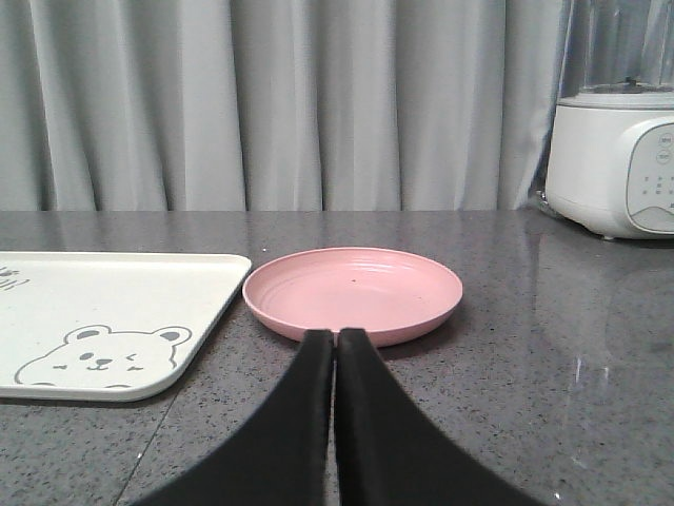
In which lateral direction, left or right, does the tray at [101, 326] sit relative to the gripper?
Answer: left
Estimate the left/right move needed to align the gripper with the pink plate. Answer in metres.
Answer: right by 0.058
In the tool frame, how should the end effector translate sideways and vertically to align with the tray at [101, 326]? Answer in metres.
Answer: left by 0.200 / down by 0.163
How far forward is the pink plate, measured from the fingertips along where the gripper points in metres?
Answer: 0.351
